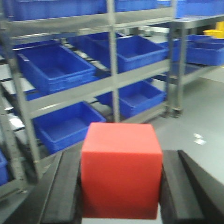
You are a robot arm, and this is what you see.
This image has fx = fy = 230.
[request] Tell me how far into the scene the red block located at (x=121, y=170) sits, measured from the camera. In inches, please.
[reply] 3.7 in
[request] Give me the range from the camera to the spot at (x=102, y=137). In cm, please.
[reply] 10.2 cm
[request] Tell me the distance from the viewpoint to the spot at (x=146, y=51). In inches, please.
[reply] 83.7 in
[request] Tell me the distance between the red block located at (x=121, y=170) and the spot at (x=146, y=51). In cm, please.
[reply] 214.0 cm
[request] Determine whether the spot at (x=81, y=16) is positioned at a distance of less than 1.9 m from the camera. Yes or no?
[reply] yes
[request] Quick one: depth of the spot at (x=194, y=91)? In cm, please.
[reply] 271.9 cm
